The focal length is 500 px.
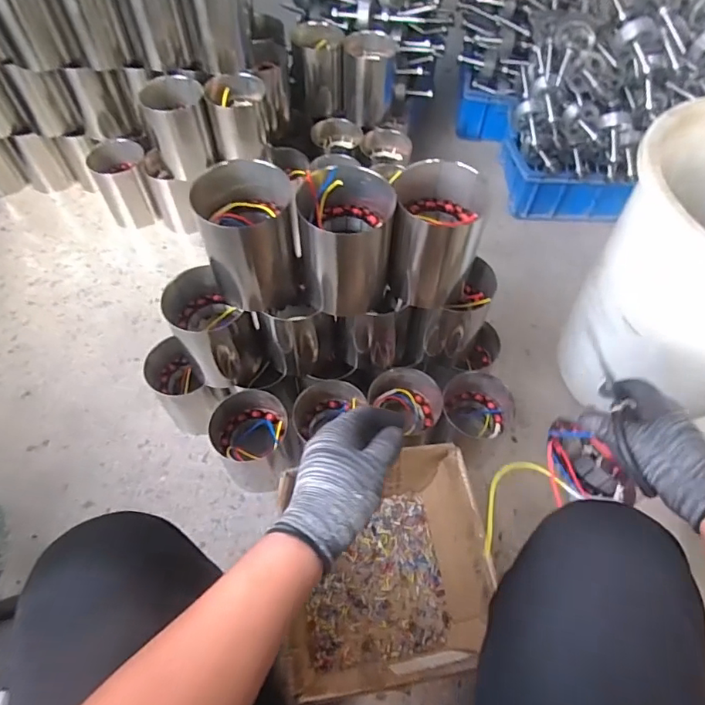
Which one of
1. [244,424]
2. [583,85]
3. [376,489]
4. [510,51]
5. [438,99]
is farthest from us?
[438,99]

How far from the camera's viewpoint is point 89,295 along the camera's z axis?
1.11 meters

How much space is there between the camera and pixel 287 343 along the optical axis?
2.605 feet

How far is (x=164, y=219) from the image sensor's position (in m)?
1.19

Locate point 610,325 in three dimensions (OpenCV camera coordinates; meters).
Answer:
(0.417, -0.044, 0.796)

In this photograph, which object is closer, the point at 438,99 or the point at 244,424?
the point at 244,424

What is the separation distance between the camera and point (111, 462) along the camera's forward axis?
918 mm

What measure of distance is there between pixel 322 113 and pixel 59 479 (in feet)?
3.15

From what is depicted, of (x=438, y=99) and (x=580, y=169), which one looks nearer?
(x=580, y=169)

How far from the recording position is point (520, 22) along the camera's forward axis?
1.24 meters

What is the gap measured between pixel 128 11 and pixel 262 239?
0.66 m

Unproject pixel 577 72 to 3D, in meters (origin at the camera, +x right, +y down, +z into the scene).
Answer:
(0.460, -0.571, 1.005)

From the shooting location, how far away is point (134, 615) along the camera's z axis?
1.390 feet

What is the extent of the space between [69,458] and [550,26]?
1.27 metres

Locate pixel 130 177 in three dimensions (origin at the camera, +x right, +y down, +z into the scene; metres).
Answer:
(-0.490, -0.387, 1.135)

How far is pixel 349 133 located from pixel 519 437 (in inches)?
32.37

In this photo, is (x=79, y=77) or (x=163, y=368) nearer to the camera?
(x=163, y=368)

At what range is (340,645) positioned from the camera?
2.486 feet

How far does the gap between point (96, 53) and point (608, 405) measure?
1.12 m

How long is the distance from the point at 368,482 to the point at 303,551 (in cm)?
7.2

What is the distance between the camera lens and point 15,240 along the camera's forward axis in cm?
117.9

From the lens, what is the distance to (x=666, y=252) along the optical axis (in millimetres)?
640

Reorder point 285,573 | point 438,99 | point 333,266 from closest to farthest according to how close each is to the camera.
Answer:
point 285,573, point 333,266, point 438,99
